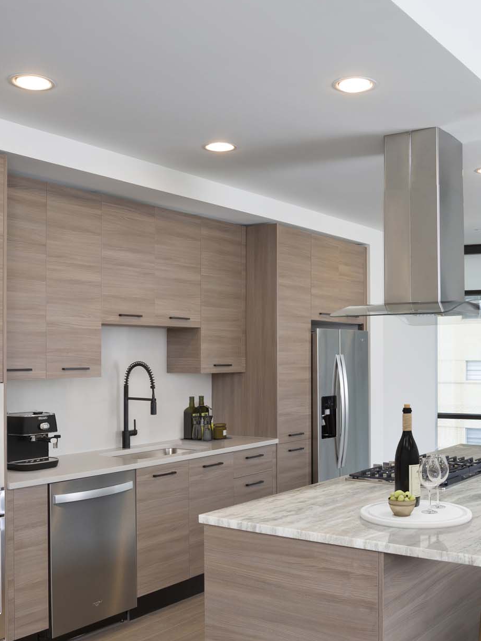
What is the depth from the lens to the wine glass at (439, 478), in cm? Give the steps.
Edges: (440, 454), (434, 510)
Real span parallel to the image plane ~ 21.6 cm
Span in pixels = sqrt((440 - 434)**2 + (510 - 454)**2) = 56 px
Focal length ~ 710 px
Distance from the camera = focal length * real span / span in pixels = 710 * 21.6 / 56 = 273.9 cm
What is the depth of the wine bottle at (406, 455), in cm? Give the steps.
Edges: (405, 404), (408, 491)
Real span parallel to the image plane ~ 34.0 cm
Span in pixels = sqrt((408 - 405)**2 + (491 - 404)**2) = 87 px
Distance from the camera = focal length * real span / span in pixels = 710 * 34.0 / 87 = 277.5 cm
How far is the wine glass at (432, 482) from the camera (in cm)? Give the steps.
Edges: (434, 453), (434, 512)
Real span parallel to the image plane ~ 21.8 cm
Span in pixels = 512 - 453 = 59 px
Distance from the camera = focal length * real span / span in pixels = 710 * 21.8 / 59 = 262.3 cm
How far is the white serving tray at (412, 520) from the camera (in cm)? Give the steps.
Edges: (360, 513), (472, 517)
Real span parallel to the image plane ~ 39.8 cm
Span in pixels = sqrt((472 - 360)**2 + (517 - 513)**2) = 112 px
Distance from the camera = focal length * real span / span in pixels = 710 * 39.8 / 112 = 252.3 cm
